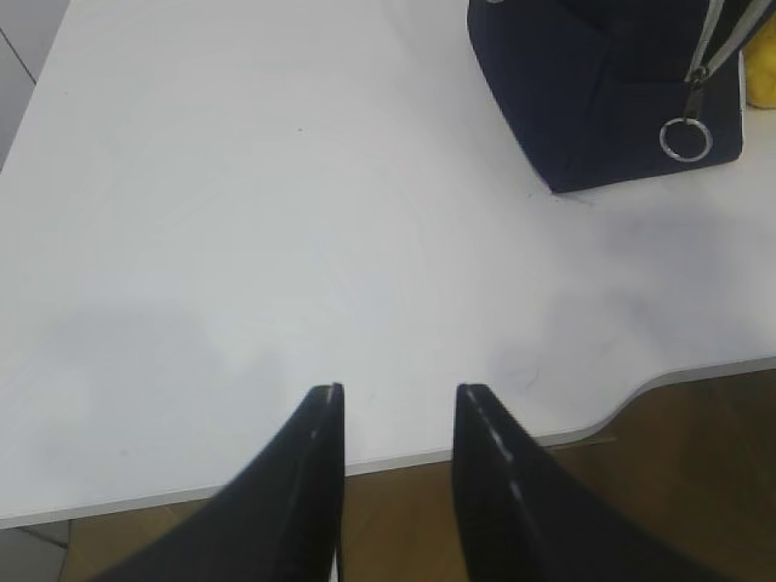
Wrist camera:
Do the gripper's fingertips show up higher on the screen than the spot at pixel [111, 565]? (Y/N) Y
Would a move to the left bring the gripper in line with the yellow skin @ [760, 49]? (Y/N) N
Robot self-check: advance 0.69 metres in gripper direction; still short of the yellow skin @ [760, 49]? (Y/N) N
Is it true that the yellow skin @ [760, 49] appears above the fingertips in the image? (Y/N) Y
